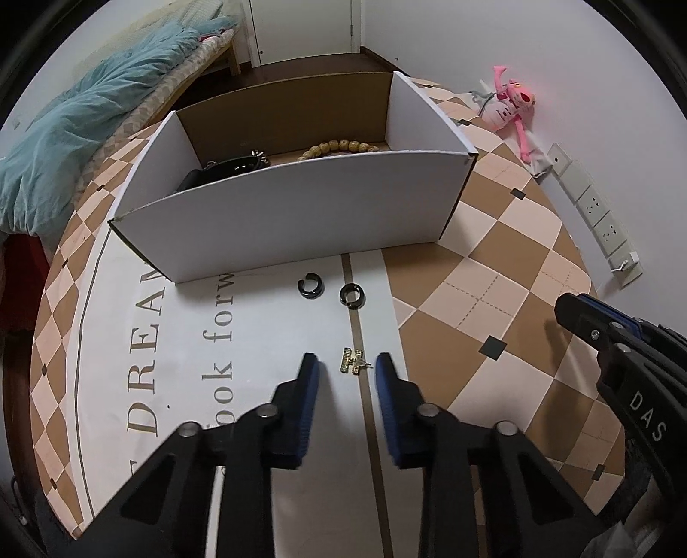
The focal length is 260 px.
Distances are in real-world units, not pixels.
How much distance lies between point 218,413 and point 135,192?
0.130 meters

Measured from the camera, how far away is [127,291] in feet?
0.490

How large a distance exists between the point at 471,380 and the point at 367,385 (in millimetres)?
57

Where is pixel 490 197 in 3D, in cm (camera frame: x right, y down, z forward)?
(11.8, -7.7, 18.1)

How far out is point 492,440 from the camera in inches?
2.50

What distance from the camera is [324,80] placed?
0.485 feet

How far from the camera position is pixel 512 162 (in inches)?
8.06

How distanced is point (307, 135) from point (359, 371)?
18.6 centimetres

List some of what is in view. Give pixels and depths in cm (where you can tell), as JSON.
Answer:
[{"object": "black watch", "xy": [223, 170], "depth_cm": 17.4}, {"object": "white cardboard box", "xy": [301, 215], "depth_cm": 11.9}, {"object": "small gold earring", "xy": [353, 361], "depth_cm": 13.0}, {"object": "teal duvet", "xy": [86, 129]}, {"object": "wooden bead bracelet", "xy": [339, 147]}]

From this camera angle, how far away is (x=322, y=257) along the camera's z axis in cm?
15.7

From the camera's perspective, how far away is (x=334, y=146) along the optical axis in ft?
0.641

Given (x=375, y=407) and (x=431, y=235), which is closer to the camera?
(x=375, y=407)

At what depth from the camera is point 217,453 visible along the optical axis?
0.064 m

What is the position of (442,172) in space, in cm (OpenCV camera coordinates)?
(4.4, -5.5, 10.6)

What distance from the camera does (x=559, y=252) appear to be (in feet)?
0.519

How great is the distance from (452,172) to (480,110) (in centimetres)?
78.1

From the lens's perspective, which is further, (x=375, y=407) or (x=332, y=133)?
(x=332, y=133)

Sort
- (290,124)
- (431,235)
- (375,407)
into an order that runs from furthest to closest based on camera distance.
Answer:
(290,124) > (431,235) > (375,407)
